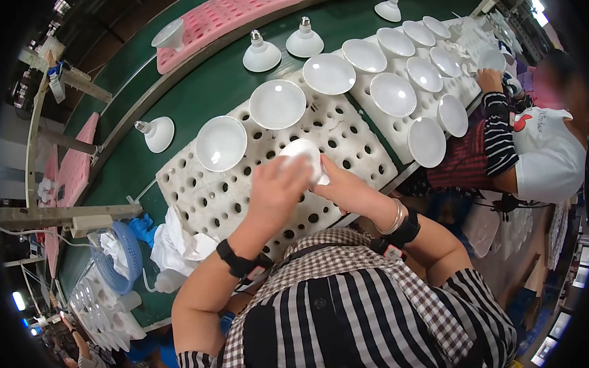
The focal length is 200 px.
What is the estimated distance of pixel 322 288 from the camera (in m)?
0.196

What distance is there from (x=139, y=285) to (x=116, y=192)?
1.127ft

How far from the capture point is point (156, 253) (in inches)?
19.07

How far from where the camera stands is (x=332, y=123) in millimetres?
465

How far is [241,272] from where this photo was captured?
310 millimetres

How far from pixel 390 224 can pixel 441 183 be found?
584mm

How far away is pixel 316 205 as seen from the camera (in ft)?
1.519

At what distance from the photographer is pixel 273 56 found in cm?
48.4

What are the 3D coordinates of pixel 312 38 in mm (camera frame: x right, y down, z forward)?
(51, -417, 457)

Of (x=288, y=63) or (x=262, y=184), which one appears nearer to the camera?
(x=262, y=184)

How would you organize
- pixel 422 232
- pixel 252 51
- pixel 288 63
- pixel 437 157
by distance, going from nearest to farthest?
1. pixel 422 232
2. pixel 437 157
3. pixel 252 51
4. pixel 288 63

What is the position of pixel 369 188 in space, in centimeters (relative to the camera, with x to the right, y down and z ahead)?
(11.8, 0.7, 29.8)

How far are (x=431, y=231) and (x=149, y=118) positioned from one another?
2.680ft

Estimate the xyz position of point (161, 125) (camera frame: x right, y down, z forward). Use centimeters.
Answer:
(-38.9, -16.9, 46.8)

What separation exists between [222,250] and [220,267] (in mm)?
29

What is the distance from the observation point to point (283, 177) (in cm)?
31.6

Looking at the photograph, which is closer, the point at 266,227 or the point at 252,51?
the point at 266,227

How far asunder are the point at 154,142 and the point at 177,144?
0.244ft

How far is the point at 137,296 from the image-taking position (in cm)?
47.1

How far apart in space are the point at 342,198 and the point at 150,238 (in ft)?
1.926

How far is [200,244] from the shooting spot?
17.44 inches

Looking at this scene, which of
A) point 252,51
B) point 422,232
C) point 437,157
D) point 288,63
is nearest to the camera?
point 422,232

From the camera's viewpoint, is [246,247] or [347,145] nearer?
[246,247]
